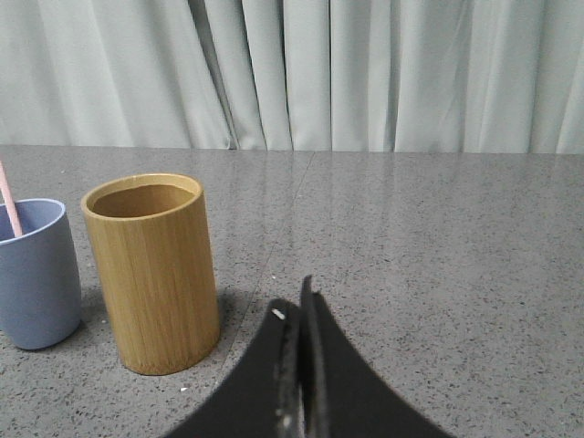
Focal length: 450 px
Depth reading at point x=140, y=67? In centimetres, please. Answer in a sentence.
The z-distance from the camera to point x=140, y=67 is 79.6 cm.
Work out how far point x=140, y=67 is from point x=153, y=230. In centimetres, please. Answer in a sentence.
The 3D distance between point x=140, y=67 and point x=153, y=230 comes to 59.9 cm.
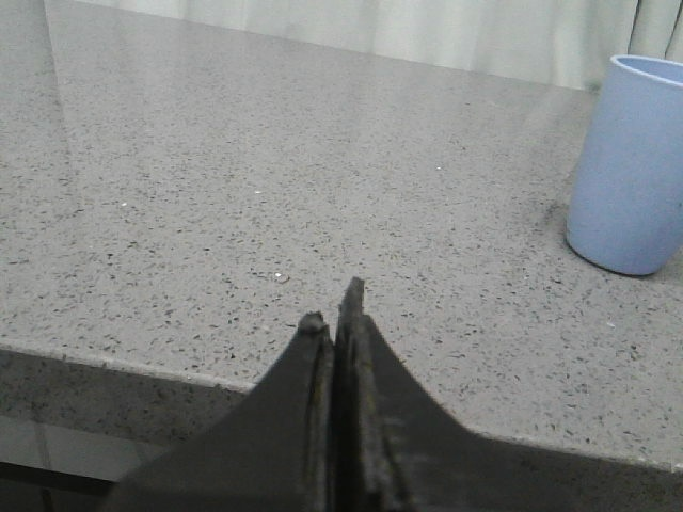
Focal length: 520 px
Depth reading at point x=195, y=262? In centimetres, please. Answer in a sentence.
The z-distance from the camera to point x=195, y=262 is 24.6 cm.
Work out how far point x=280, y=210 is from point x=195, y=262. In centimetres, please. Answer in a sentence.
The 3D distance between point x=280, y=210 and point x=195, y=262 comes to 7.0 cm.
